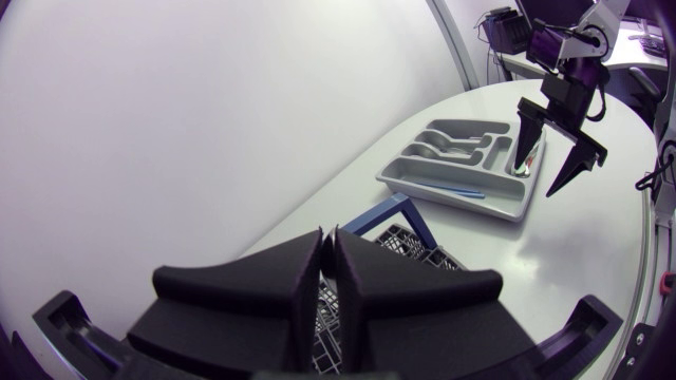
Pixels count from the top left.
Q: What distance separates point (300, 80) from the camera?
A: 74.6cm
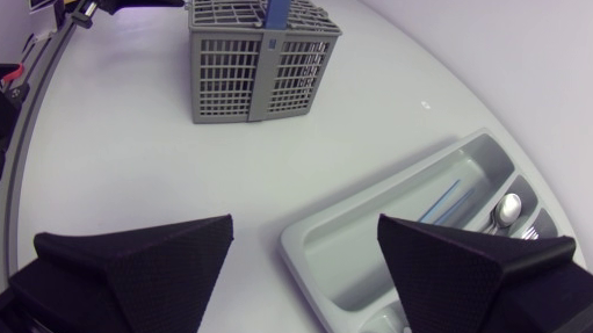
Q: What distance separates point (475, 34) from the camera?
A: 50.3cm
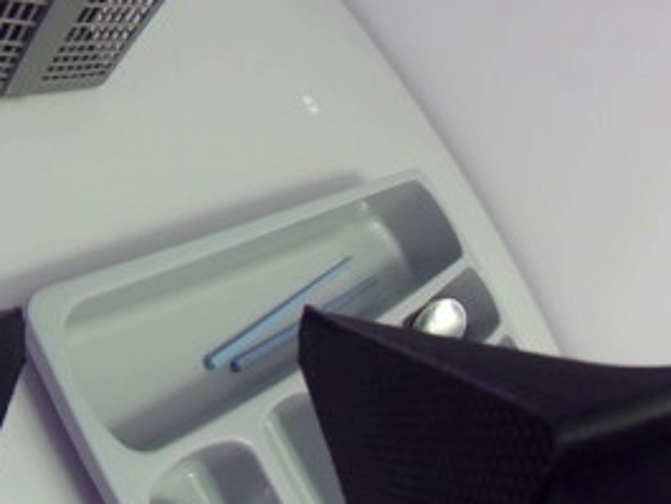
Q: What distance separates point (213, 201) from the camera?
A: 37.2cm
